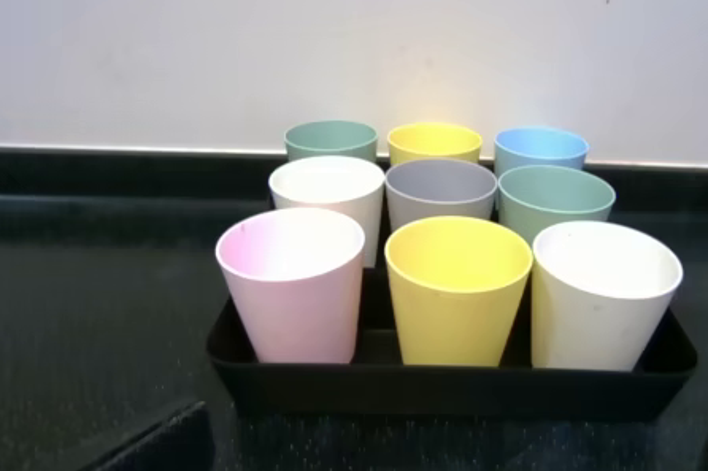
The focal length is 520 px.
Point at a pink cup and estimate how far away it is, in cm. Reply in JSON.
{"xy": [297, 284], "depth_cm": 24.5}
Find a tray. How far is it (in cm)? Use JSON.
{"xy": [442, 386], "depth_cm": 26.5}
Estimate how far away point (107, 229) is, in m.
0.435
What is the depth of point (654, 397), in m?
0.269
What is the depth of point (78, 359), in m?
0.310
